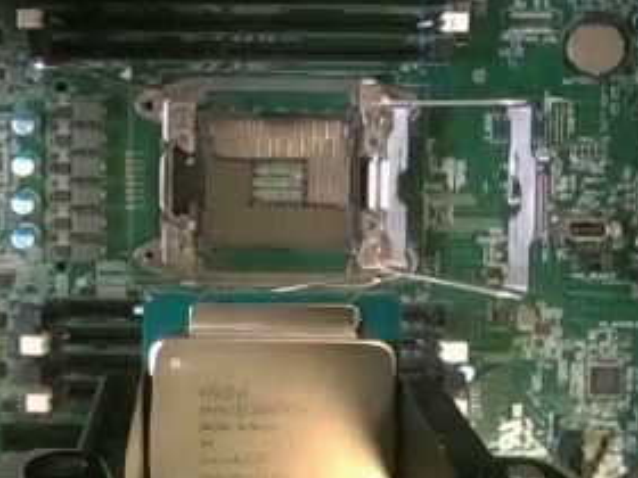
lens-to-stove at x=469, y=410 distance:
Not visible.
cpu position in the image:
x=272, y=440
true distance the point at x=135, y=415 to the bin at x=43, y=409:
No bin in view.
